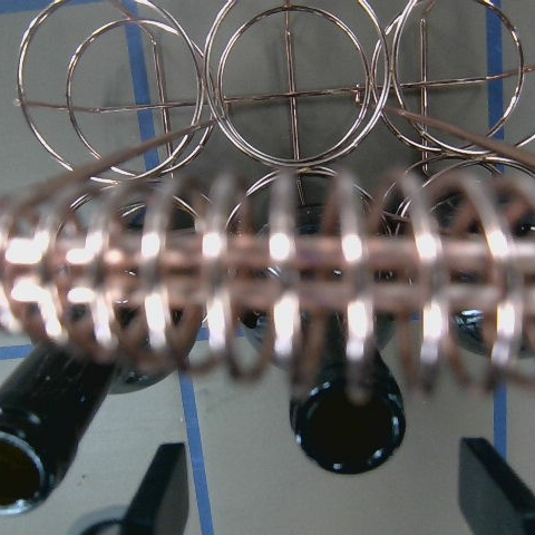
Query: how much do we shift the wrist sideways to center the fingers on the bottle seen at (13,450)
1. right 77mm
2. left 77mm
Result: 2
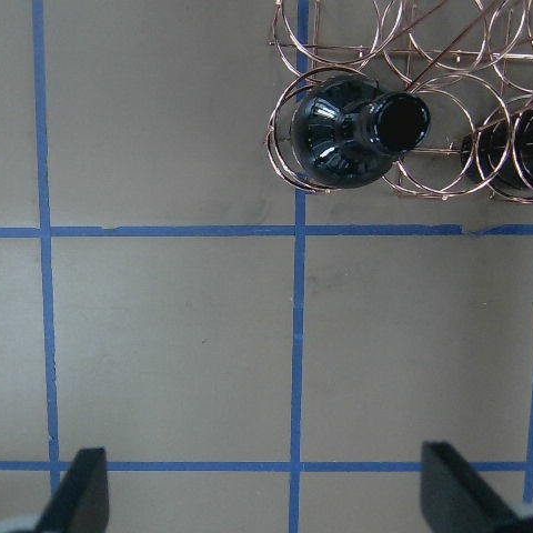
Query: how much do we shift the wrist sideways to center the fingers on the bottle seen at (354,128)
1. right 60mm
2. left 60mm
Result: 1
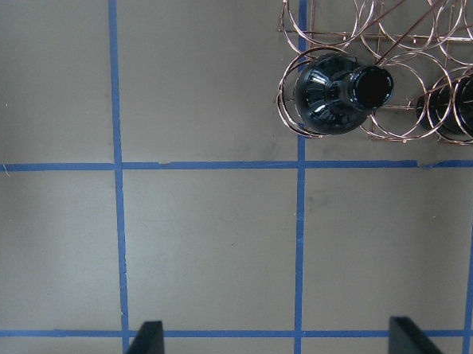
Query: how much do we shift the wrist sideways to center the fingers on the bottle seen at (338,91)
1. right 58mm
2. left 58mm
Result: 1
